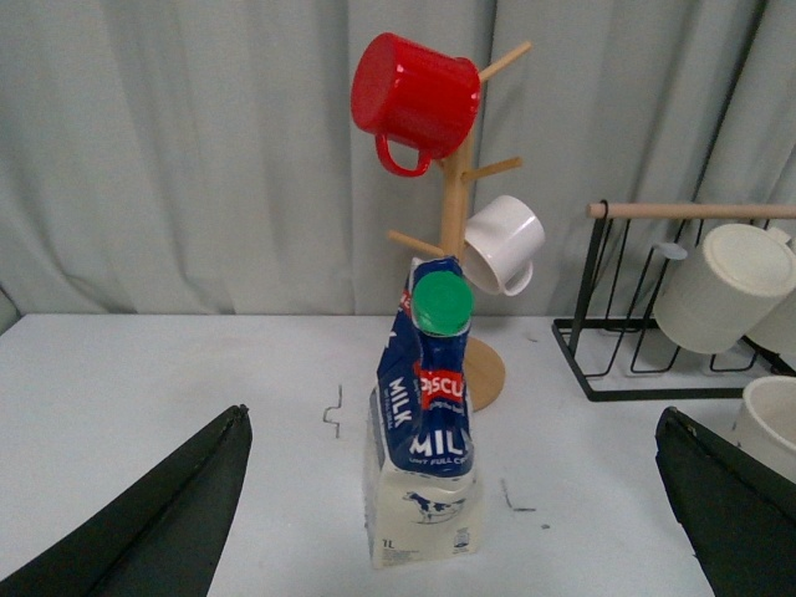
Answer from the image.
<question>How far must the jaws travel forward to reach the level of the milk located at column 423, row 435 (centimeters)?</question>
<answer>Something like 11.2 cm.</answer>
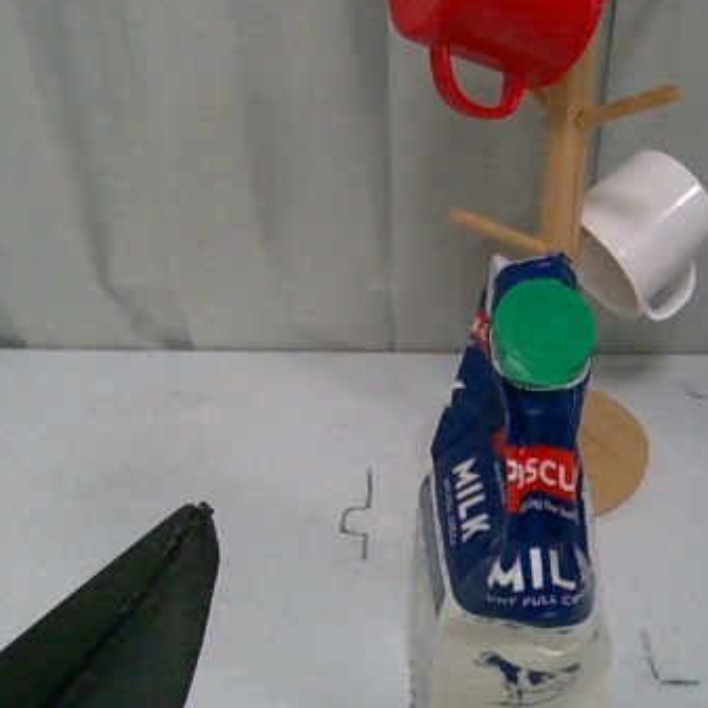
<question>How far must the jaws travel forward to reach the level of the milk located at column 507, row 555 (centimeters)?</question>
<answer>Something like 11.2 cm.</answer>
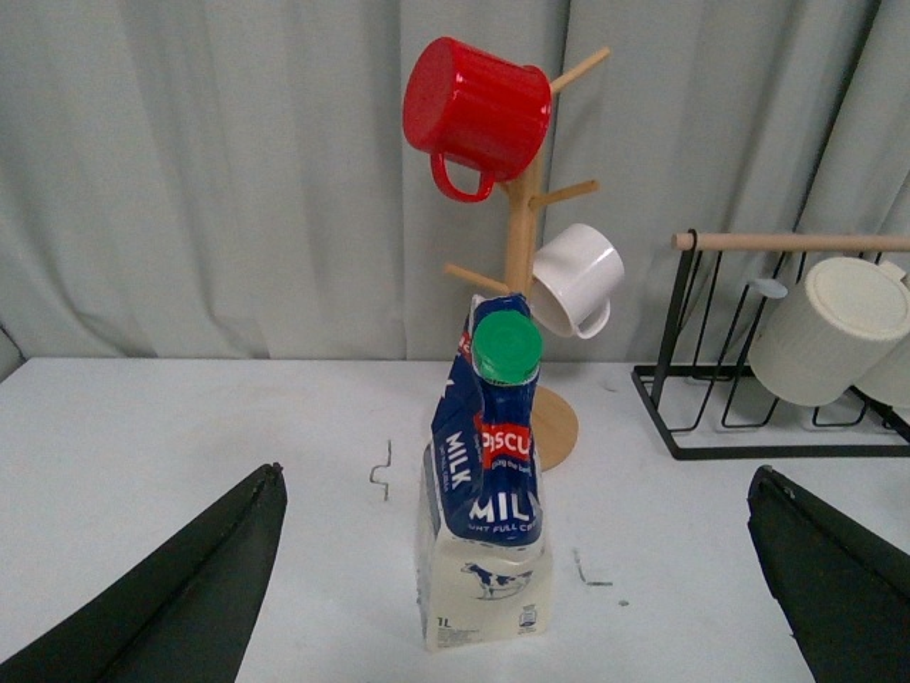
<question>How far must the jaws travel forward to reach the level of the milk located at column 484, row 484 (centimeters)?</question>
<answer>Something like 11.5 cm.</answer>
